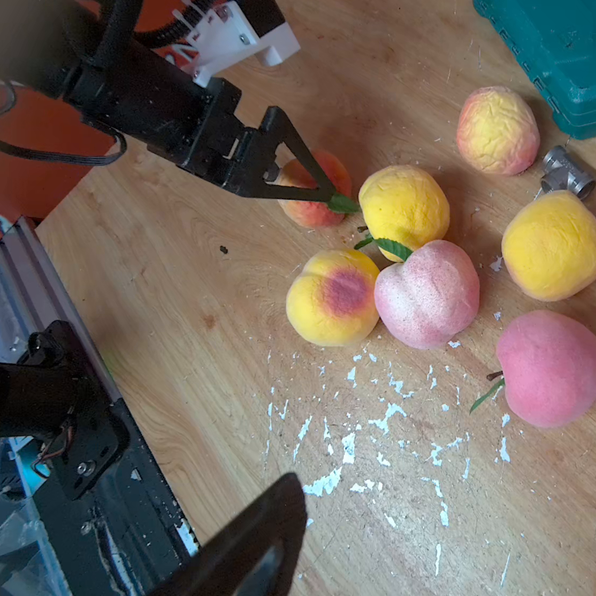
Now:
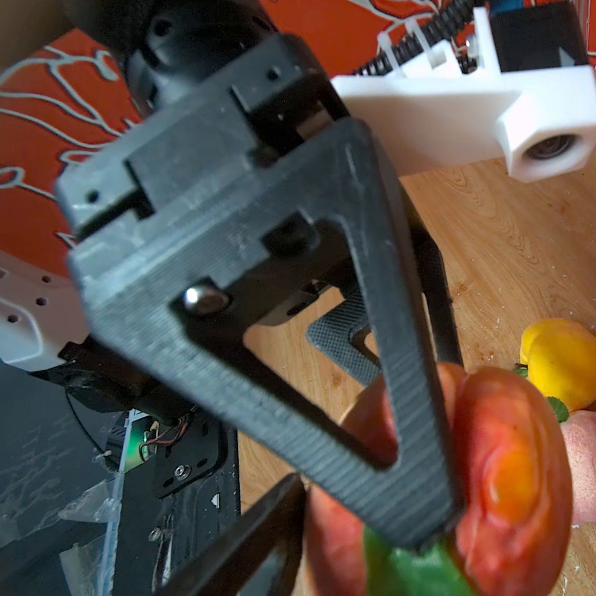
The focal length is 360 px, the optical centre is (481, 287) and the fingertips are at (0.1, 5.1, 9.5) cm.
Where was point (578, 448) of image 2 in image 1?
[417, 274]
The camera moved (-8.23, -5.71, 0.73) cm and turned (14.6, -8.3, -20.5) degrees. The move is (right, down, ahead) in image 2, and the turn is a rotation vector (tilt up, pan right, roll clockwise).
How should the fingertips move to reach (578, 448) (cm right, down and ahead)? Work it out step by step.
Same point in image 1: (417, 274)
Lens distortion: small
Corrected for the turn = (417, 274) rotated by (-14.6, 8.3, 20.5) degrees = (461, 352)
Disparity in x = 461 - 578 = -117 px
Pixels from centre = 461 - 481 = -20 px
Depth = (focal length × move right - pixels from centre × move ahead) / disparity = (360 × (-8.23) - (-20) × 0.73) / (-117) = (-2962.8 - (-14.6)) / (-117) = -2948.2 / (-117) = 25.2 cm
Right of the camera ≈ 6.8 cm
Down from the camera ≈ 10.5 cm
Offset = (right, down, depth) - fingertips = (6.8, 10.5, 25.2) - (0.1, 5.1, 9.5) = (6.7, 5.4, 15.7) cm
Between the fingers? no
